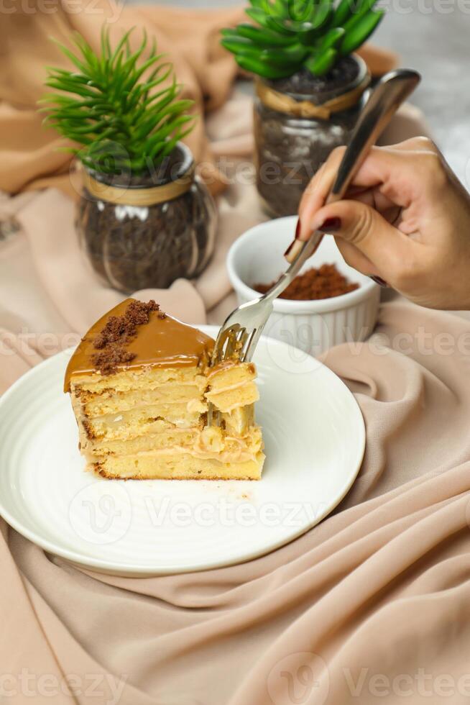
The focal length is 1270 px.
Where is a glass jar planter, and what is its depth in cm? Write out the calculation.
Position in the image: (303, 129)
Edge pixels: (261, 201), (346, 57)
Size in the image = √((346 − 261)² + (201 − 57)²) = 167 px
Physical size ≈ 9.4 cm
Distance from the camera = focal length × physical size ÷ size in the image = 1270 × 9.4 ÷ 167 = 71.5 cm
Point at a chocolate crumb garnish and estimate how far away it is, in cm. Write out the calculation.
Position in the image: (121, 336)
Edge pixels: (97, 367), (151, 299)
Size in the image = √((151 − 97)² + (367 − 299)²) = 87 px
Physical size ≈ 4.0 cm
Distance from the camera = focal length × physical size ÷ size in the image = 1270 × 4.0 ÷ 87 = 58.4 cm
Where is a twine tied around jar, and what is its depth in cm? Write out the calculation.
Position in the image: (307, 104)
Edge pixels: (261, 101), (358, 100)
Size in the image = √((358 − 261)² + (101 − 100)²) = 97 px
Physical size ≈ 5.3 cm
Distance from the camera = focal length × physical size ÷ size in the image = 1270 × 5.3 ÷ 97 = 69.4 cm
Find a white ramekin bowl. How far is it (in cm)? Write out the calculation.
Position in the image: (307, 314)
Edge pixels: (236, 242), (366, 337)
Size in the image = √((366 − 236)² + (337 − 242)²) = 161 px
Physical size ≈ 8.4 cm
Distance from the camera = focal length × physical size ÷ size in the image = 1270 × 8.4 ÷ 161 = 66.3 cm
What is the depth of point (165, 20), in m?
0.866
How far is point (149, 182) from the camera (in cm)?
67.2
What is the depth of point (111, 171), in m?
0.675
